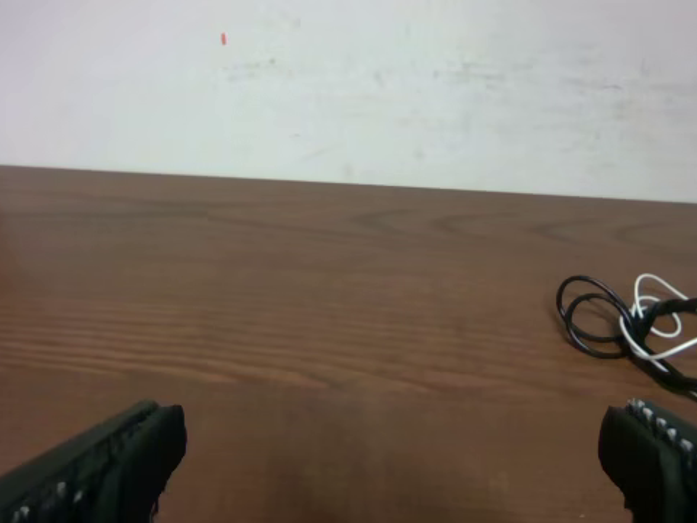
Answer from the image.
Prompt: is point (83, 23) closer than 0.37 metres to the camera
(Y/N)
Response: N

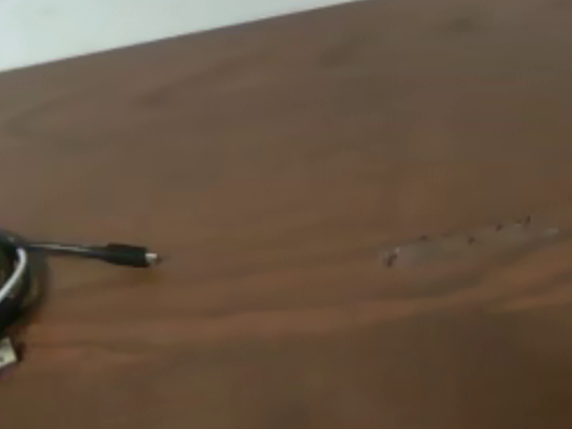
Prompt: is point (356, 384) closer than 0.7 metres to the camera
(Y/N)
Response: Y

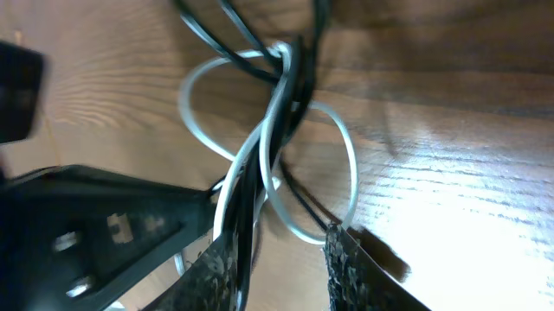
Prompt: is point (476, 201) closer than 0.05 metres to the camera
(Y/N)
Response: N

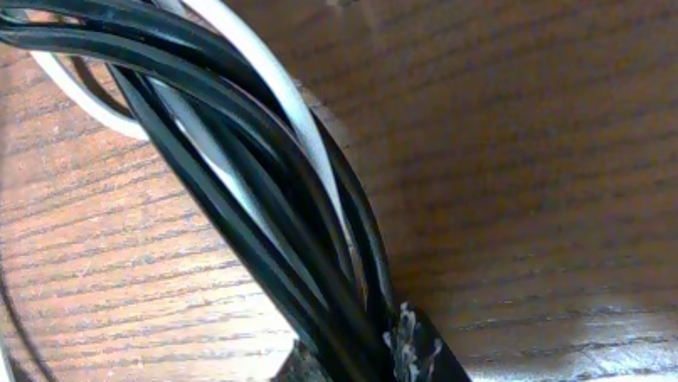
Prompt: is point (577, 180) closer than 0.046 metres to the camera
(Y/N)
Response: N

